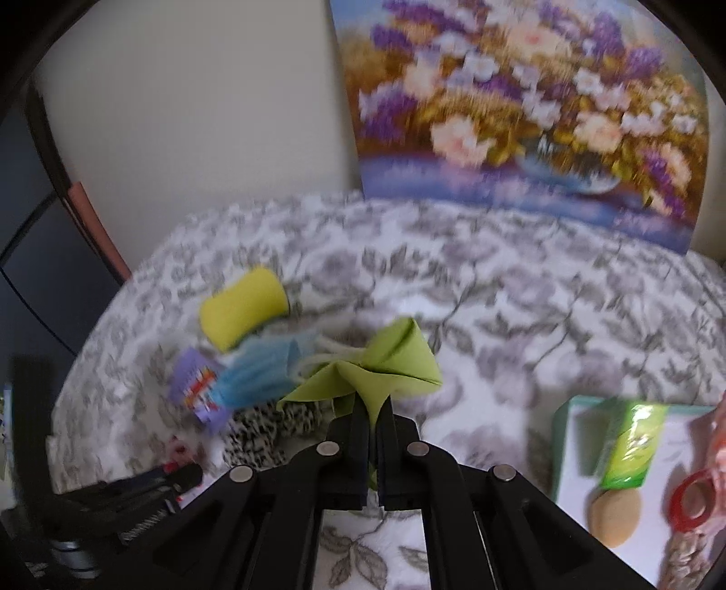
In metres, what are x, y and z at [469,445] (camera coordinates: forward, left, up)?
(0.177, -0.073, -0.090)

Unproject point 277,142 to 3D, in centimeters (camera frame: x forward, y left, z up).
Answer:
(42.9, 17.0, 33.3)

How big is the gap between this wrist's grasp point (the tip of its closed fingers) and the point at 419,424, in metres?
0.086

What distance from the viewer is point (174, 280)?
39.1cm

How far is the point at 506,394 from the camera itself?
0.636 ft

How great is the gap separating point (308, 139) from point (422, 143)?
0.714ft

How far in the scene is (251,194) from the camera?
530 millimetres

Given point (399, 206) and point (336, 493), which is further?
point (399, 206)

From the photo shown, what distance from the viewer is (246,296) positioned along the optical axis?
0.274 metres

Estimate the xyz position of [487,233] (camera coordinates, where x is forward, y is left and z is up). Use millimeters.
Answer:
(315, -149, 108)

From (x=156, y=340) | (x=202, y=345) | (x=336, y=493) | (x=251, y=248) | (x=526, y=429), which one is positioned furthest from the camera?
(x=251, y=248)

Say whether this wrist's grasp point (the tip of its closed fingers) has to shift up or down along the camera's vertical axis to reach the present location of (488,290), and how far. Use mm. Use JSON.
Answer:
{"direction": "up", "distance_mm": 65}

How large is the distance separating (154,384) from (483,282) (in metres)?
0.383

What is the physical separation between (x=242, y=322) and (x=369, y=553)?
0.235 meters

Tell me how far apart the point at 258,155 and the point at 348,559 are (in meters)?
0.618

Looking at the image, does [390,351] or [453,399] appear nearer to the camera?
[390,351]

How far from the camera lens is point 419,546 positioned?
0.453ft

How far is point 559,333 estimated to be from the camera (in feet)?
0.701

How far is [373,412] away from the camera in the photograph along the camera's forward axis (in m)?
0.099

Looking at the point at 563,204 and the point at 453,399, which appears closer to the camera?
the point at 453,399

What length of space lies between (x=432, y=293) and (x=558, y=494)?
19.7 cm

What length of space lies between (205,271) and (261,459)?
32.8 cm

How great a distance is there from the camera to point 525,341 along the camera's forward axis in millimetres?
217

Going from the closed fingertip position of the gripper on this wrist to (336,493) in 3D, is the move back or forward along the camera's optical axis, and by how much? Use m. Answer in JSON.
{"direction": "back", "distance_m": 0.063}

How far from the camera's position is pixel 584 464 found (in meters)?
0.139

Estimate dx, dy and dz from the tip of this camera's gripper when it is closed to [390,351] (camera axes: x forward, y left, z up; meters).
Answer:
(0.006, -0.010, 0.021)

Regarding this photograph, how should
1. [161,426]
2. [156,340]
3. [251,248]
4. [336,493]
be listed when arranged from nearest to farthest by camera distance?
1. [336,493]
2. [161,426]
3. [156,340]
4. [251,248]
